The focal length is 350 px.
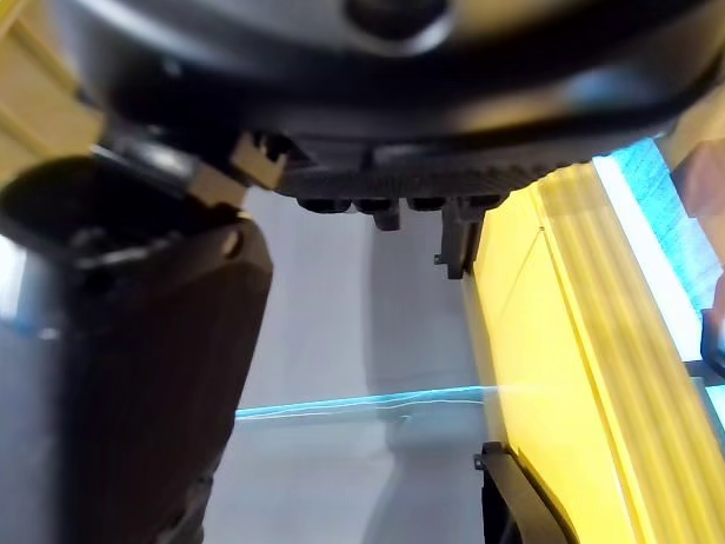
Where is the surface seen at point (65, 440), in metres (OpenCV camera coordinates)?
(-0.038, 0.021, 0.045)

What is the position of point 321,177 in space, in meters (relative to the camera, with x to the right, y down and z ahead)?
(-0.008, -0.018, 0.068)

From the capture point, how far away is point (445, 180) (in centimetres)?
6.8

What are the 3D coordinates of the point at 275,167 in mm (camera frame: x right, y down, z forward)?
(-15, -18, 62)

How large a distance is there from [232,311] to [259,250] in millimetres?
13

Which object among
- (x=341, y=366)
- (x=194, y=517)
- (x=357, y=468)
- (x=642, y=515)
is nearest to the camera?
(x=194, y=517)

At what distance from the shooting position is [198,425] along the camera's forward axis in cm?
6.5

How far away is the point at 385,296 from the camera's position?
923 mm

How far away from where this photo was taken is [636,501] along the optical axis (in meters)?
0.151

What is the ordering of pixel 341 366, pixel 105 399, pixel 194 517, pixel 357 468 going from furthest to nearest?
pixel 341 366 → pixel 357 468 → pixel 194 517 → pixel 105 399

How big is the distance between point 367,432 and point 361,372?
0.154m

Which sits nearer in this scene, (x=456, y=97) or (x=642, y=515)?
(x=456, y=97)

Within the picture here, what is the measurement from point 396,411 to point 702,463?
60.3cm

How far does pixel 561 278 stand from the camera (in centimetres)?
20.7

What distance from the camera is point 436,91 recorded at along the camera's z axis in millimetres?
50

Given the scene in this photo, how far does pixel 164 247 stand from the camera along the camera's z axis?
4.8 centimetres

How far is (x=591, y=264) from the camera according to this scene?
0.636 ft

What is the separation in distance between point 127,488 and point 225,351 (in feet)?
0.079

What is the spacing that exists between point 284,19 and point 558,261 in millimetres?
210

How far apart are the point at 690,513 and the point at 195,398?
20.5 centimetres

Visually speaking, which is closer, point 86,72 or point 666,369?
point 86,72

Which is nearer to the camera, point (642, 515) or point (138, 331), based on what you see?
point (138, 331)

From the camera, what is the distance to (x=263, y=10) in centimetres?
4.6
